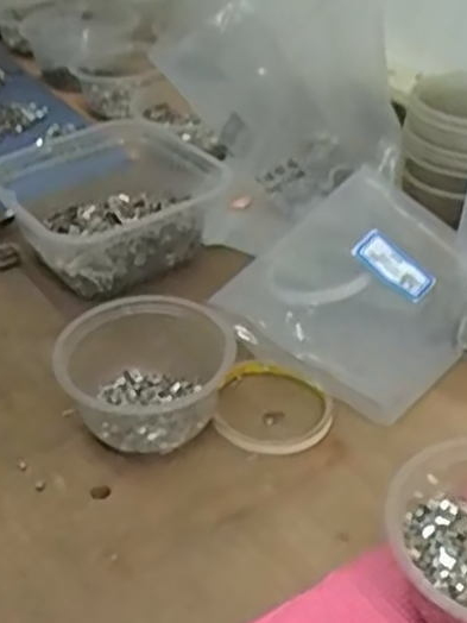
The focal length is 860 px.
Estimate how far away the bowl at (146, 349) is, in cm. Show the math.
Edge pixels: (52, 358), (236, 358)
True span ≈ 12.3 cm
Span in pixels = 236 - 52 = 184 px
Depth = focal length * true span / span in pixels = 860 * 12.3 / 184 = 57.5 cm
